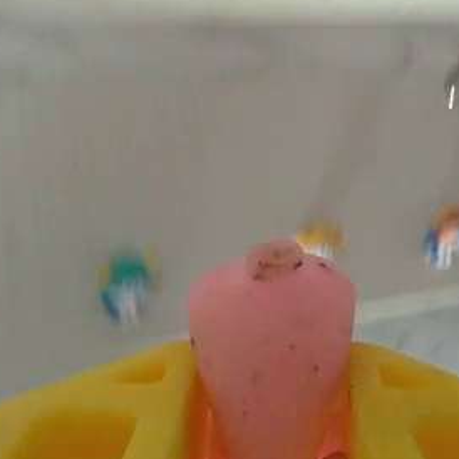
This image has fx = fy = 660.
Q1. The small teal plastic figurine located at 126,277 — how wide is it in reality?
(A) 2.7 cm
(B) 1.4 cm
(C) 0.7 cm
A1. A

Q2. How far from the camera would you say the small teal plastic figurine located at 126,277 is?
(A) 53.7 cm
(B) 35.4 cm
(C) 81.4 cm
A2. B

